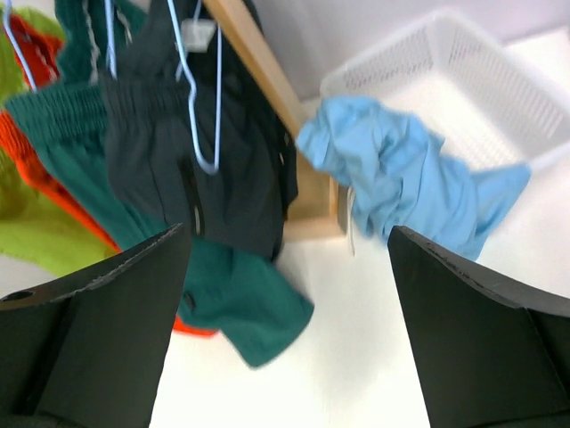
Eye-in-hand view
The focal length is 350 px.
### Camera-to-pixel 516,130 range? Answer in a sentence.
The depth is 551 mm.

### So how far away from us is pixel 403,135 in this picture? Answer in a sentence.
That's 445 mm.

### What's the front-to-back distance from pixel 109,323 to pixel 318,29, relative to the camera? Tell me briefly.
548 mm farther.

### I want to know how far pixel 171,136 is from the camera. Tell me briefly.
Maybe 327 mm.

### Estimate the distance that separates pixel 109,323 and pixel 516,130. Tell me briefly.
About 633 mm.

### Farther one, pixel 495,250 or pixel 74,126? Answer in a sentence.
Pixel 495,250 is farther.

